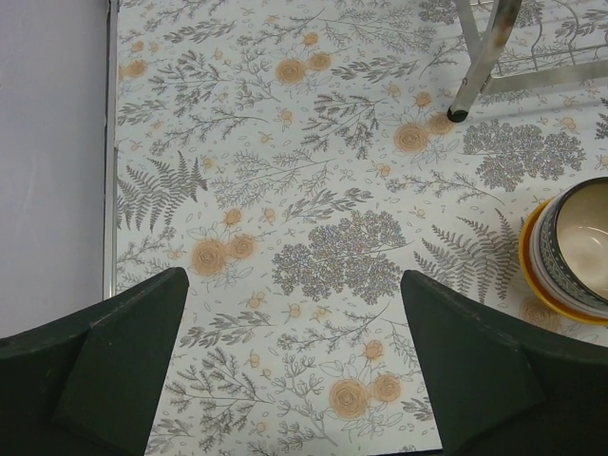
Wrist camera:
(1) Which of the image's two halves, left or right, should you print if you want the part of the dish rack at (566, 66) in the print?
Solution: Right.
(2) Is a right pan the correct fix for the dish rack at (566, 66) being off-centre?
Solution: Yes.
